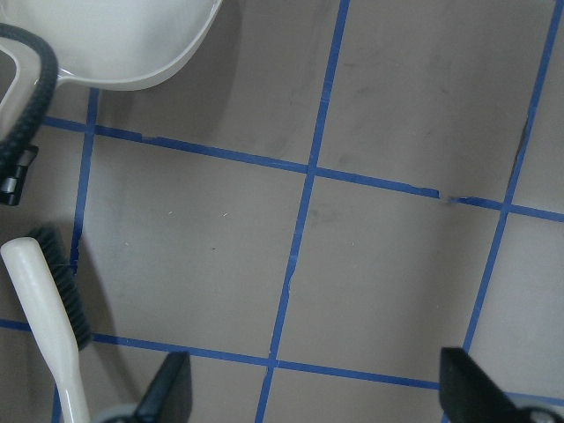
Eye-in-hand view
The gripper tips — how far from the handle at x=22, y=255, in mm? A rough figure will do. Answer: 365 millimeters
